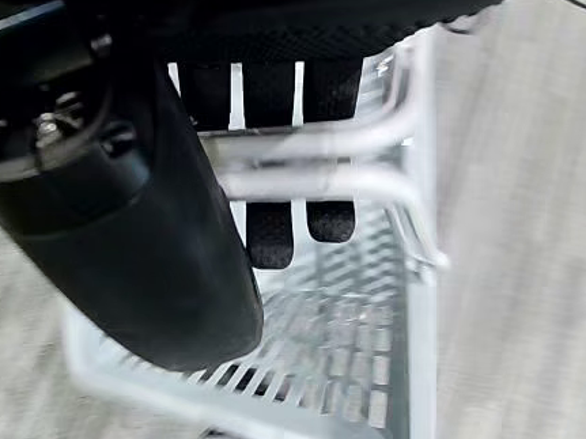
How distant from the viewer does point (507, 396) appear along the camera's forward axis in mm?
729

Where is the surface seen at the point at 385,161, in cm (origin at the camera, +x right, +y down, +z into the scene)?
(2.8, -1.8, 12.9)

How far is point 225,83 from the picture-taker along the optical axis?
0.113m

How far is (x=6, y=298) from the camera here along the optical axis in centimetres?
57.2

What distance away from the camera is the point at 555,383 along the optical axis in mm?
750

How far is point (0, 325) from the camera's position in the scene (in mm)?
567

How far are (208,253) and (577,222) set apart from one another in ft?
2.875

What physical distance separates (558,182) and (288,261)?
80.0 centimetres

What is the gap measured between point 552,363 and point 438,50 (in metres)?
0.560

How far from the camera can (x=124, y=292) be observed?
2.44 inches

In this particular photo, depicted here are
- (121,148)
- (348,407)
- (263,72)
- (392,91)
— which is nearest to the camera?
(121,148)

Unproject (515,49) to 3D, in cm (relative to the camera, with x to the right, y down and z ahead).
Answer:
(40.5, -31.5, 79.8)

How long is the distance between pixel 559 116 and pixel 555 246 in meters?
0.237

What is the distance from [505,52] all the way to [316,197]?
830 mm

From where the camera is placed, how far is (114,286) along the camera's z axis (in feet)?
0.198

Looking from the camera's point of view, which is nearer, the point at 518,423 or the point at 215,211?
the point at 215,211

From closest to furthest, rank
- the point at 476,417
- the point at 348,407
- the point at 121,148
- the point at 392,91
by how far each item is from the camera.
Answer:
1. the point at 121,148
2. the point at 392,91
3. the point at 348,407
4. the point at 476,417

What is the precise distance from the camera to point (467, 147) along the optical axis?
752 millimetres

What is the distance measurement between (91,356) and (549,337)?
0.737 m

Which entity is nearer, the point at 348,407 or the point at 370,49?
the point at 370,49

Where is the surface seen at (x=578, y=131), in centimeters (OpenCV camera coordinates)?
(50.9, -16.3, 80.8)

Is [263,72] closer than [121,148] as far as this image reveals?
No

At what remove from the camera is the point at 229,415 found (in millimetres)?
290
